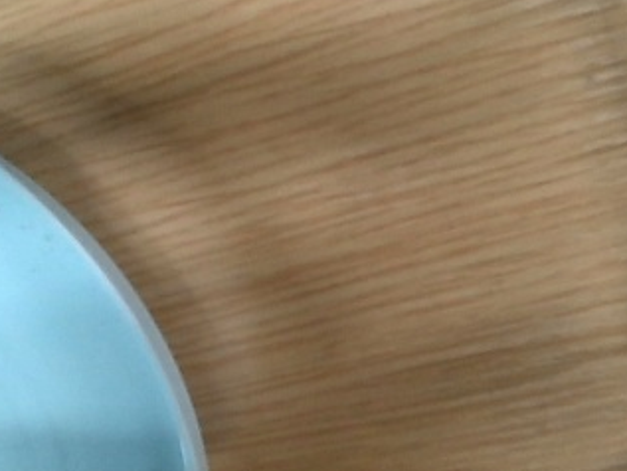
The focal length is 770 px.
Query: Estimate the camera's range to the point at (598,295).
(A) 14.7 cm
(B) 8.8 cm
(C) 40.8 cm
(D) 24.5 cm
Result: (A) 14.7 cm
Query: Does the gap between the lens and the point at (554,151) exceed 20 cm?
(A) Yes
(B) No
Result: (B) No
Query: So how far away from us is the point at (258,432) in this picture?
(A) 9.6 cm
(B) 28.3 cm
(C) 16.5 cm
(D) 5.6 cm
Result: (C) 16.5 cm
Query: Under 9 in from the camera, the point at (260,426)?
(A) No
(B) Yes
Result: (B) Yes
